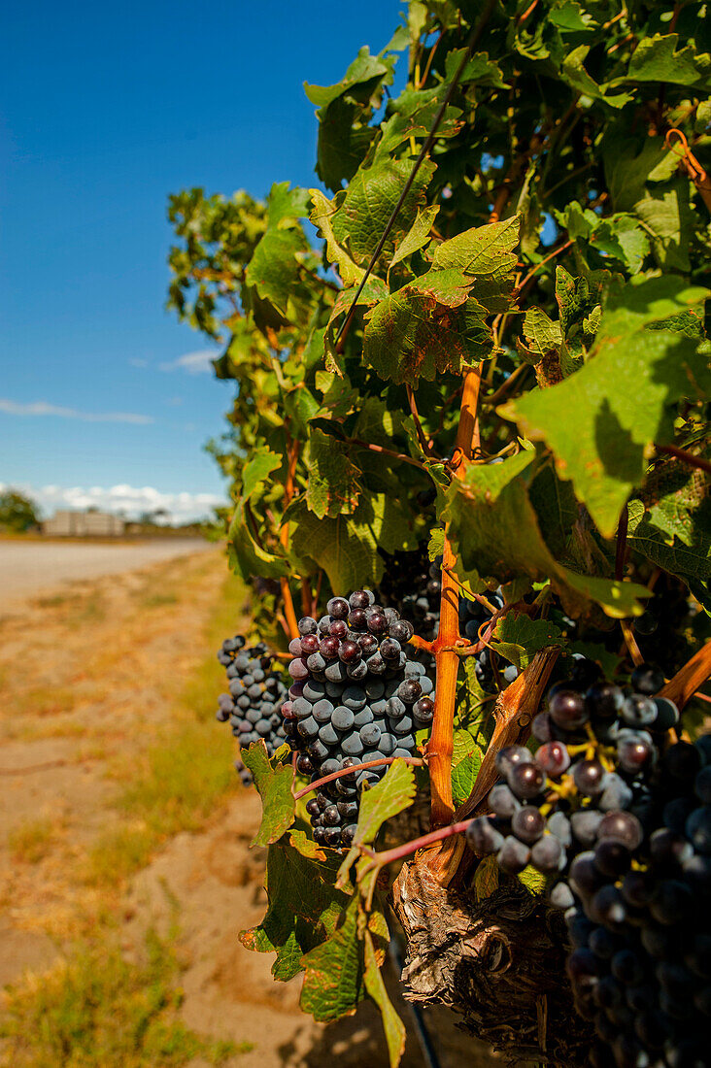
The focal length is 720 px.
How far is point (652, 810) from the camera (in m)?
0.304
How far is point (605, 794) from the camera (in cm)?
30.6
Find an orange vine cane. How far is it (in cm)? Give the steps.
Location: (449, 630)
Edges: (433, 829), (471, 371)
Span in the image = √((471 − 433)² + (829 − 371)²) = 460 px
Physical span ≈ 28.2 cm
Depth = focal length × physical span / span in the image = 720 × 28.2 / 460 = 44.1 cm
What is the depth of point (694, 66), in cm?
46.7
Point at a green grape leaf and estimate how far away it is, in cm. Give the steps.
Location: (617, 396)
Edges: (576, 494), (679, 279)
Span in the image = √((679 − 576)² + (494 − 279)²) = 238 px
Physical span ≈ 9.6 cm
Depth = focal length × physical span / span in the image = 720 × 9.6 / 238 = 29.0 cm
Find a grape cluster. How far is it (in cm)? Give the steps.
Location: (352, 705)
Edges: (332, 846), (367, 589)
Span in the image = √((367 − 332)² + (846 − 589)²) = 259 px
Physical span ≈ 16.6 cm
Depth = focal length × physical span / span in the image = 720 × 16.6 / 259 = 46.1 cm
